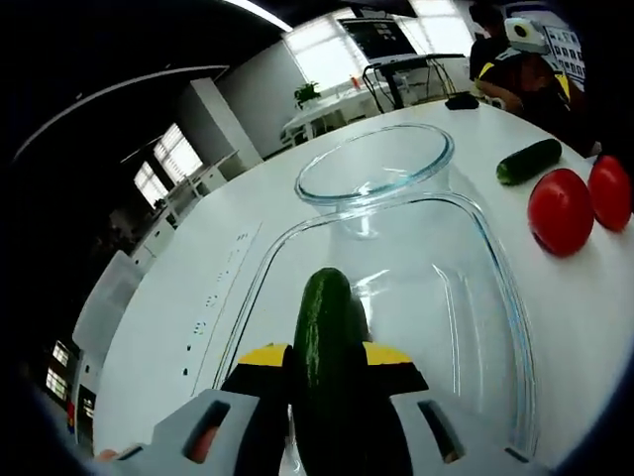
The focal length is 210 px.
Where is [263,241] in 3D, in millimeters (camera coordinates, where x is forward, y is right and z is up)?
(299, -89, -1)

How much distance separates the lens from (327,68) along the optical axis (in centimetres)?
314.2

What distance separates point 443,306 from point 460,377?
0.171 ft

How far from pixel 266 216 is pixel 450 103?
521 millimetres

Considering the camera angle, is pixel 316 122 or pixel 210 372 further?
pixel 316 122

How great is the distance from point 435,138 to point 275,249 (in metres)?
0.228

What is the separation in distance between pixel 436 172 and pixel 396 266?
82 mm

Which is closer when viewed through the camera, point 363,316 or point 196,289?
point 363,316

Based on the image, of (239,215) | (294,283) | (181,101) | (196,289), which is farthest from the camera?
(181,101)

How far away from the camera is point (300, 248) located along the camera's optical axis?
244 mm

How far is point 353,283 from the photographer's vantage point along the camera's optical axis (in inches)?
6.89

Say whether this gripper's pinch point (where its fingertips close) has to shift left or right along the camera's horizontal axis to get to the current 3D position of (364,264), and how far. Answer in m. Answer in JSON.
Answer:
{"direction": "right", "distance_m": 0.039}

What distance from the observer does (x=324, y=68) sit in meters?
3.146

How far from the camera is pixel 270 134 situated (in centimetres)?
422.4

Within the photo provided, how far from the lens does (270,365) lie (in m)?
0.080

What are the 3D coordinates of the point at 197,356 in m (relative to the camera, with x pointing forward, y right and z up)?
(0.186, -0.148, -0.135)

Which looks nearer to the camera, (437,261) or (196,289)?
(437,261)

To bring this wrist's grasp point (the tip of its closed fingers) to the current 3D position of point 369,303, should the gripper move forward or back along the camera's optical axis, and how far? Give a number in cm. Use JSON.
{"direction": "forward", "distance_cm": 2.9}

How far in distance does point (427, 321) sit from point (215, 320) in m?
0.227

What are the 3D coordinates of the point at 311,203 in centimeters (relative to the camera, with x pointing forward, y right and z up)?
(16.7, -1.0, 3.0)

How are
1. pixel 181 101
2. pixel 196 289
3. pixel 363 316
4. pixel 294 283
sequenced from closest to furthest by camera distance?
pixel 363 316 → pixel 294 283 → pixel 196 289 → pixel 181 101

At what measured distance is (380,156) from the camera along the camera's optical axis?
0.799ft

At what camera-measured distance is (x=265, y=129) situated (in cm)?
414.9

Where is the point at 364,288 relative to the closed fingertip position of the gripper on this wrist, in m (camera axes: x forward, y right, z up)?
(0.042, 0.035, 0.012)

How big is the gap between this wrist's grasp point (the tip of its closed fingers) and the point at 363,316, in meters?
0.040

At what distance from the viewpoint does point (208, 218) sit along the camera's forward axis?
56.2 centimetres

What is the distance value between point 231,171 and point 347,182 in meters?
3.967
